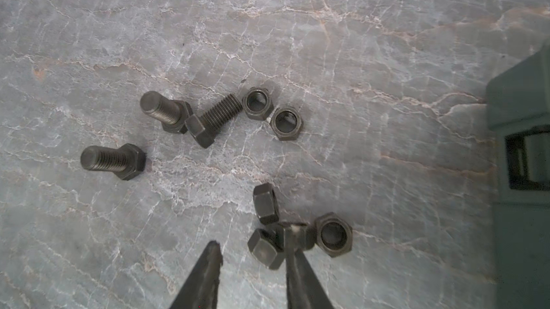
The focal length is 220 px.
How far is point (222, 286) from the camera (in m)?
0.148
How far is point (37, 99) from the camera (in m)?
0.221
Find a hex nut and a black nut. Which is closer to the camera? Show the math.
Hex nut: at (265, 248), depth ≈ 12.9 cm
Black nut: at (258, 105), depth ≈ 16.6 cm
Comparison: 12.9 < 16.6
Closer to the camera: hex nut
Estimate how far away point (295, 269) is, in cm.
7.5
